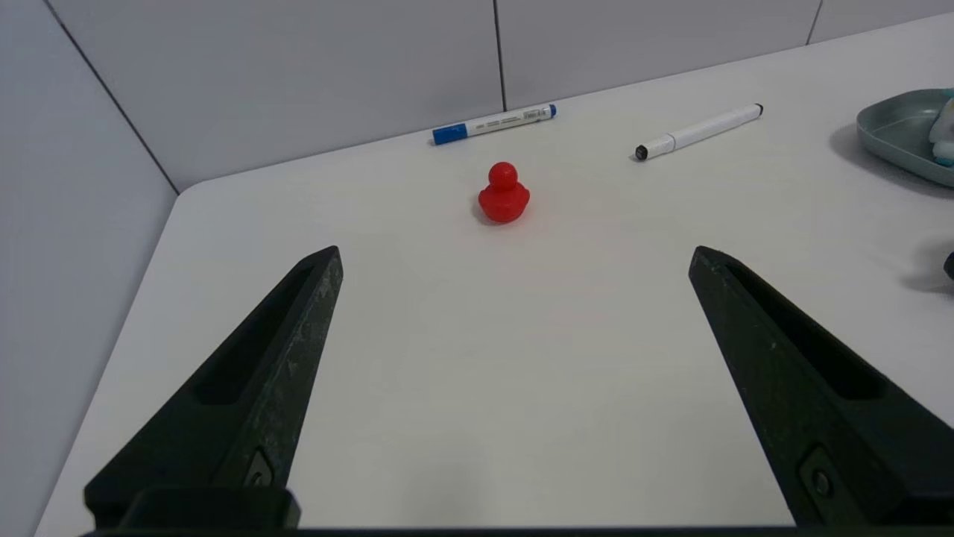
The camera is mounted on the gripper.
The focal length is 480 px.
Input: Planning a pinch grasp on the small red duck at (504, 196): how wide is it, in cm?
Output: 4.1 centimeters
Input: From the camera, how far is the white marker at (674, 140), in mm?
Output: 469 millimeters
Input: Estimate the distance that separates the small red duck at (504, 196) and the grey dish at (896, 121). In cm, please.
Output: 37.9 centimeters
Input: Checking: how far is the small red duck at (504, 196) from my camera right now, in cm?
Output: 42.4 centimeters
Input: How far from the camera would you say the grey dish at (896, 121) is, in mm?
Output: 448 millimeters
